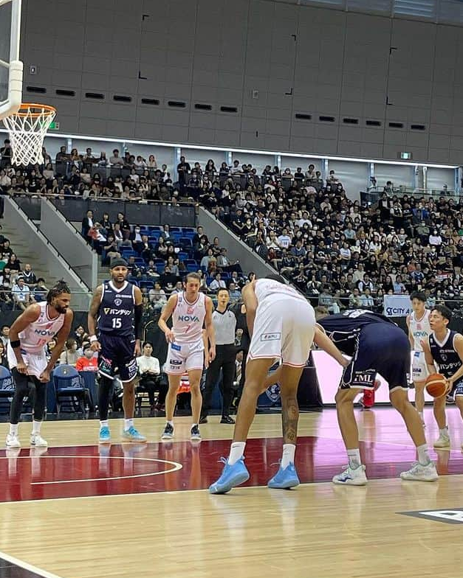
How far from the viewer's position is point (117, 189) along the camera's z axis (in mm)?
31801

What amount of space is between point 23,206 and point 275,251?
6.70 m

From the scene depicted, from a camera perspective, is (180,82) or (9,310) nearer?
(9,310)

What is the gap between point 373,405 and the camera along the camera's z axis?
20.8 meters

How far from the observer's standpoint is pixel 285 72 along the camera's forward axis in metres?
38.2

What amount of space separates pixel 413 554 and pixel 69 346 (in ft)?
45.6

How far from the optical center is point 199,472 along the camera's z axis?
35.2 feet

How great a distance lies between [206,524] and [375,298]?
18556mm

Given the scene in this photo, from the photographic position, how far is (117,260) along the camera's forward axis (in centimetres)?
1269

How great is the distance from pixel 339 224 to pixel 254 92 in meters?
6.28

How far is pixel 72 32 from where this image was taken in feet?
115

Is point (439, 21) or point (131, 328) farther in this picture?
point (439, 21)

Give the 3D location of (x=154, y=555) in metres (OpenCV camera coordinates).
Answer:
(-0.45, 1.57, 6.80)

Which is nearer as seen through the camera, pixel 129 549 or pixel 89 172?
pixel 129 549

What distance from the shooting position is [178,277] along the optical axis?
25892 millimetres

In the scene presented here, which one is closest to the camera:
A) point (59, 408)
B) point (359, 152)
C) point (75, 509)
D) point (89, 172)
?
point (75, 509)

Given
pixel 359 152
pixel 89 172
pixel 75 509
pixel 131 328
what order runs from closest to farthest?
1. pixel 75 509
2. pixel 131 328
3. pixel 89 172
4. pixel 359 152

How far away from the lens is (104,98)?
117 feet

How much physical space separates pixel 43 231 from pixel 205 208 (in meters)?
5.93

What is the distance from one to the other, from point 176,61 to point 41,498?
28.9m

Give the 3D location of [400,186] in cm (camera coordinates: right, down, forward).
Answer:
(618, -376, 4094)

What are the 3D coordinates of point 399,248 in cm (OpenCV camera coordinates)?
(512, -122, 3418)

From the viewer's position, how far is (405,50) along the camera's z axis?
40.0 metres
